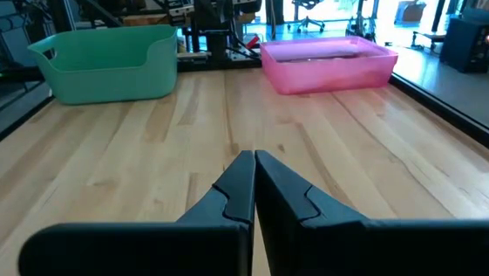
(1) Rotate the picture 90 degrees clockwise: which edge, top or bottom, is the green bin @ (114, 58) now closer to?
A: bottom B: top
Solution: B
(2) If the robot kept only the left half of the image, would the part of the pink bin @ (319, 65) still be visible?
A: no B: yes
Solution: A
